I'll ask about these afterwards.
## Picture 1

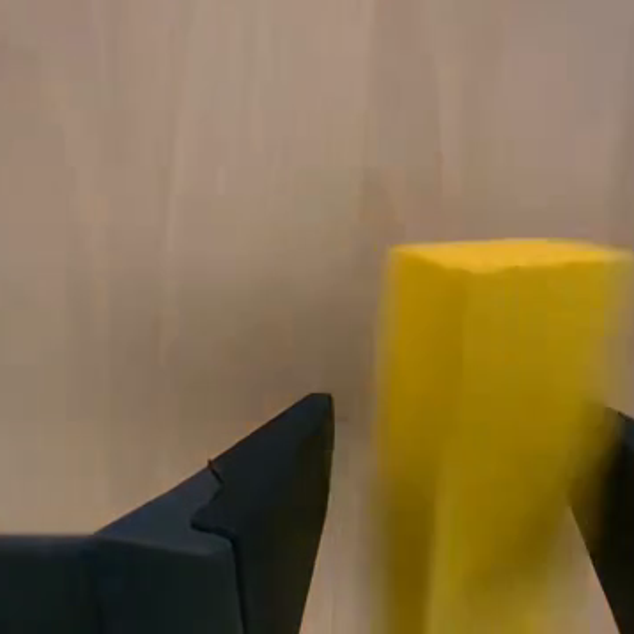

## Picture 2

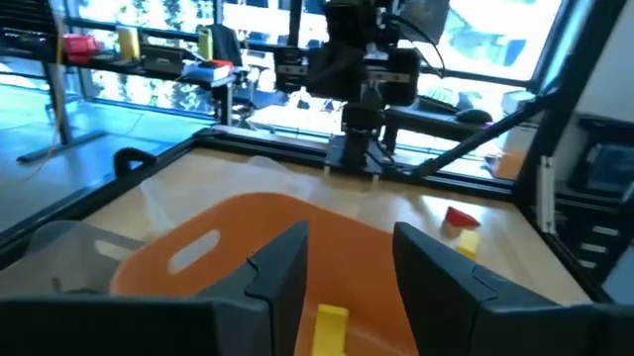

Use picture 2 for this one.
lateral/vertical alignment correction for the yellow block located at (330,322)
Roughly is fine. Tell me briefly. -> It needs 0 millimetres to the left and 186 millimetres down.
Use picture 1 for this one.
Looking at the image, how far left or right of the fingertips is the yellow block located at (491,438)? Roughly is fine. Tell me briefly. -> My estimate is 5 millimetres to the right.
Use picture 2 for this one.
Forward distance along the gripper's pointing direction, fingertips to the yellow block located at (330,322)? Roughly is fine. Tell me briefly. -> Approximately 155 millimetres.
